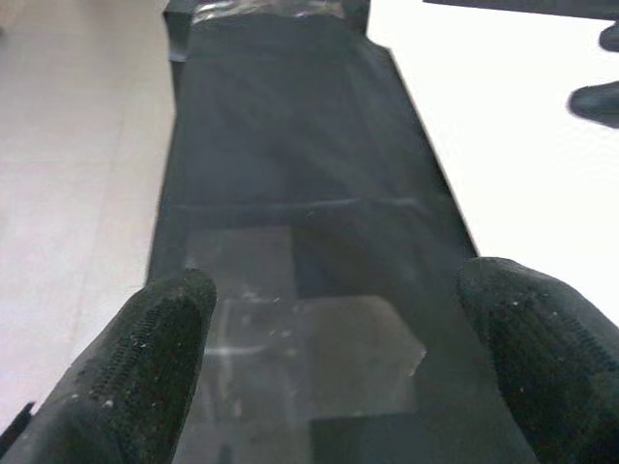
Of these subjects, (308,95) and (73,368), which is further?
(308,95)

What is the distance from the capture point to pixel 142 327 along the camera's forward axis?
70 millimetres

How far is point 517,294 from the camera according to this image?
0.08 metres

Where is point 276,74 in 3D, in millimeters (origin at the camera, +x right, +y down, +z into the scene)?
(-35, -158, 398)

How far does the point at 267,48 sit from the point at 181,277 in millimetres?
407

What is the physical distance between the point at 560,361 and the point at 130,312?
7.6 centimetres

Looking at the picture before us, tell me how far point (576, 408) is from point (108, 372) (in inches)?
2.87

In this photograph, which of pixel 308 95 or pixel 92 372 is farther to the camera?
pixel 308 95

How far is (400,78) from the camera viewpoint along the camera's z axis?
0.41 metres

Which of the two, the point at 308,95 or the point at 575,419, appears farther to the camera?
the point at 308,95

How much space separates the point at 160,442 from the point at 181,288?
2.9 cm

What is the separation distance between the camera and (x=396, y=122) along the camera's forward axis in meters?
0.36

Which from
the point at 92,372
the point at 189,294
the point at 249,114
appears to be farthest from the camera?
the point at 249,114

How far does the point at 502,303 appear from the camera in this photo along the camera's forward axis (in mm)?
80

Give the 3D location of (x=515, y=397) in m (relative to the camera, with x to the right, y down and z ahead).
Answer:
(0.040, 0.033, 0.076)

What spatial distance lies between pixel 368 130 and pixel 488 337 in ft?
0.93

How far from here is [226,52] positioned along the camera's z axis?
0.42 meters

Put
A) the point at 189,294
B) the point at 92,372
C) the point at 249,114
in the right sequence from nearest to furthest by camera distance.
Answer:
1. the point at 92,372
2. the point at 189,294
3. the point at 249,114

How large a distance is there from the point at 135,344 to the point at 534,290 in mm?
74

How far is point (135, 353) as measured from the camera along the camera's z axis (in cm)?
6.5

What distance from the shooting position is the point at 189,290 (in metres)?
0.09

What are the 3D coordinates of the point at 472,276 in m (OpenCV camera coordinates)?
(0.038, 0.011, 0.093)

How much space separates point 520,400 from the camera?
75 mm
